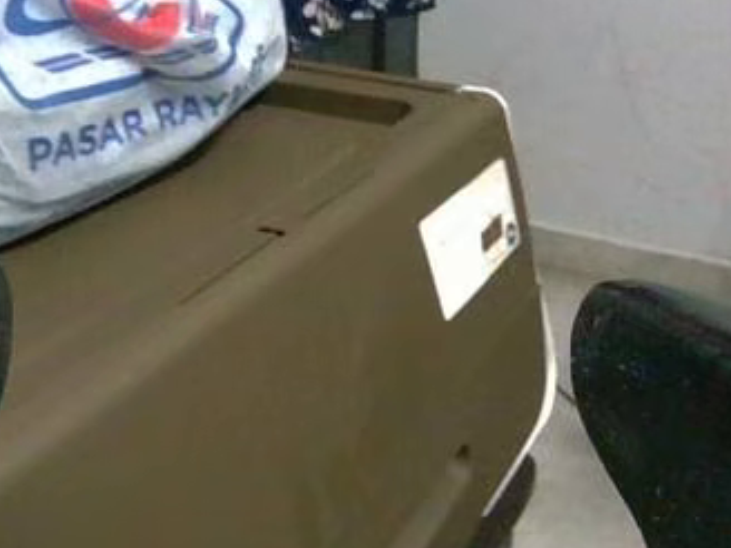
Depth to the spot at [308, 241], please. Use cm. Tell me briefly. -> 35.7 cm.
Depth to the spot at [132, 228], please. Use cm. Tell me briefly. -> 39.0 cm.
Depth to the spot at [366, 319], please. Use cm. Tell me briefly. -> 38.3 cm.
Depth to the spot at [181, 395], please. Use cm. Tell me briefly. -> 29.8 cm.
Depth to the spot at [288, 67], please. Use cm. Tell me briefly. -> 54.3 cm.
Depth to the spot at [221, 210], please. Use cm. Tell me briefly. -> 39.9 cm.
